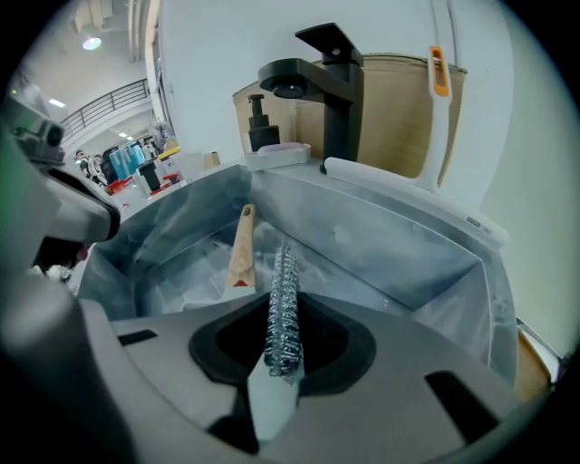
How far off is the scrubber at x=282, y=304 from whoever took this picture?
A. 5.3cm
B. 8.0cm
B. 8.0cm
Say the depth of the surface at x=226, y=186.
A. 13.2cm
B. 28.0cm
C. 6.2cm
B. 28.0cm
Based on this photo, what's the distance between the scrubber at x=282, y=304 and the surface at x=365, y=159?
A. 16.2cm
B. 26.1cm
B. 26.1cm
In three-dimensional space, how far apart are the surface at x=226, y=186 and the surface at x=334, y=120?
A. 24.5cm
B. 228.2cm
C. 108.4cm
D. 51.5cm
A. 24.5cm
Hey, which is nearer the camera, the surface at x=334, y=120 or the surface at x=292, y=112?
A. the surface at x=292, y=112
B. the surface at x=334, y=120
B. the surface at x=334, y=120
